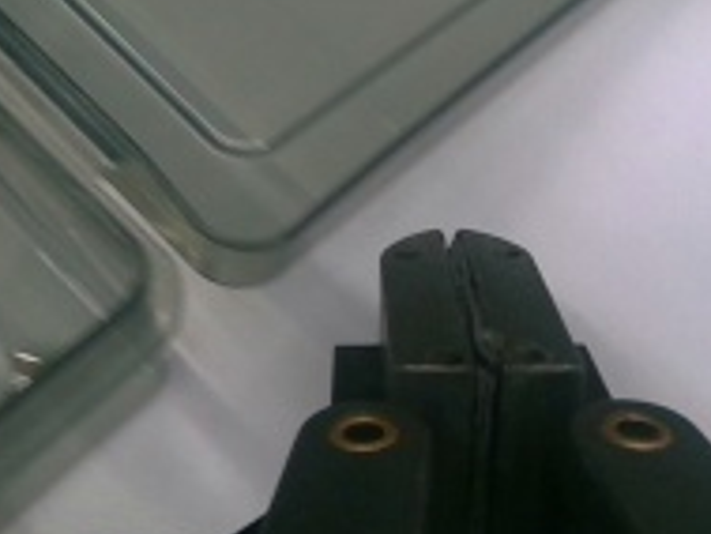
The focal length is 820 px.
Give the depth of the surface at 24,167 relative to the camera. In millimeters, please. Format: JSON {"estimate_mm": 122}
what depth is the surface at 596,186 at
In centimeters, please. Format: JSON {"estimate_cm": 13.3}
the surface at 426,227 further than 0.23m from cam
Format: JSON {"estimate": false}
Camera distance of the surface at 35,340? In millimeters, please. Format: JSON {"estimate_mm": 115}
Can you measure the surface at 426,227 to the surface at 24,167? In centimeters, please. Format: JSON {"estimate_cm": 6.1}
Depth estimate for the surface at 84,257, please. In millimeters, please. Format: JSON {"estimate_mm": 119}
